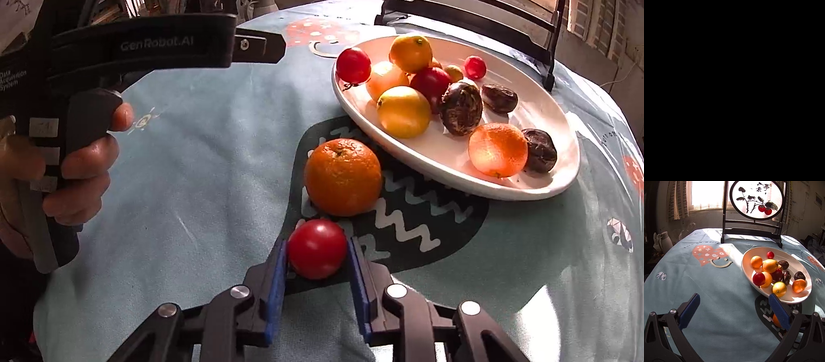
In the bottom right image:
1. For this image, is the camera closer to the plate at column 745, row 270 or not, when compared with the white jug at column 664, row 242?
yes
2. What's the range from the camera to the round painted panel at column 756, row 199? Measure in centimeters.
32.8
3. The spot at column 713, row 203 is how far from the camera? Measure in centimeters.
78.4
4. Under 50 cm from the camera, the spot at column 796, row 296?
yes
5. What's the distance to the spot at column 701, row 255 from the camera position? Measure in centimeters.
30.2
